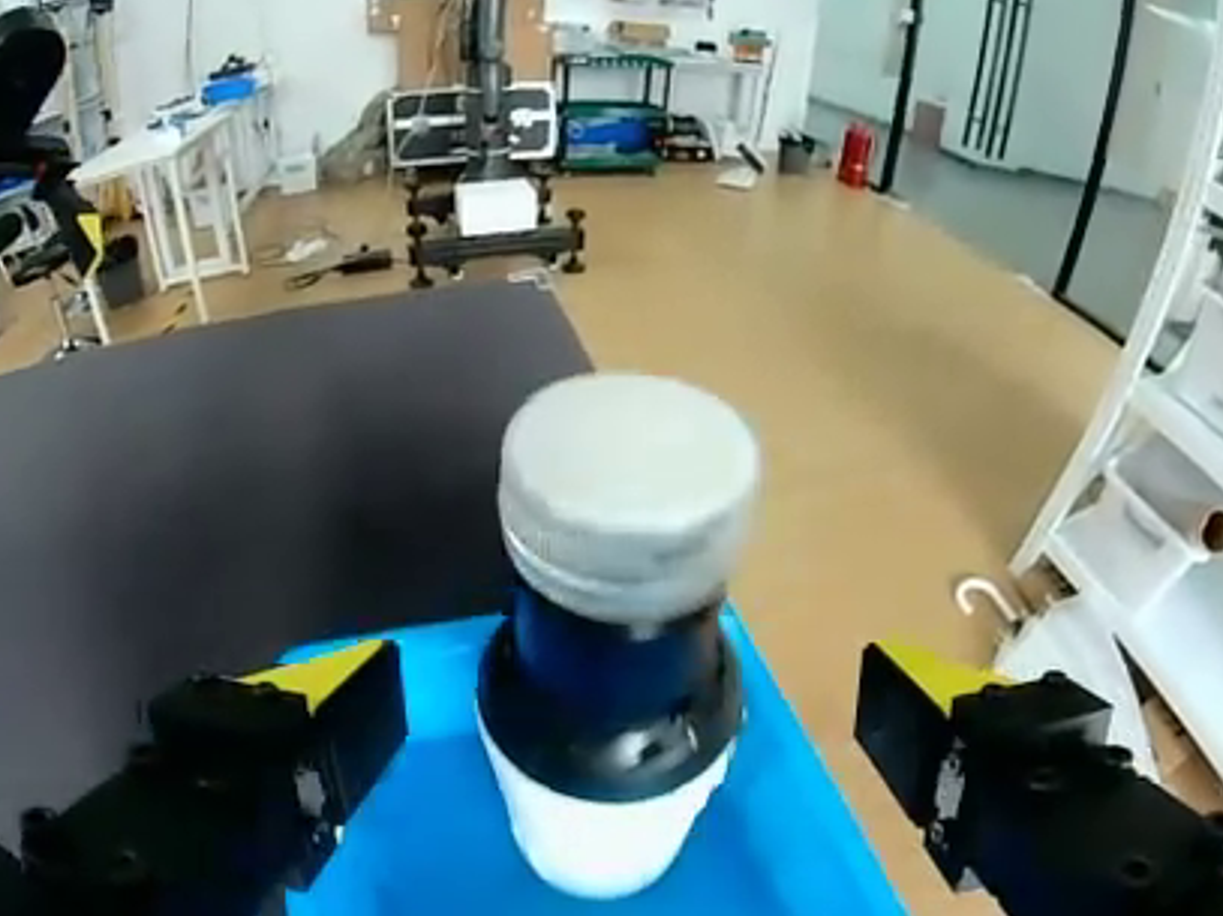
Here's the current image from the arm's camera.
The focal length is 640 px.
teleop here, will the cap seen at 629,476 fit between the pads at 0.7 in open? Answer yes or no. No.
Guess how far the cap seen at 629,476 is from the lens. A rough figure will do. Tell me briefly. In this image, the depth of the cap seen at 629,476 is roughly 4 in.
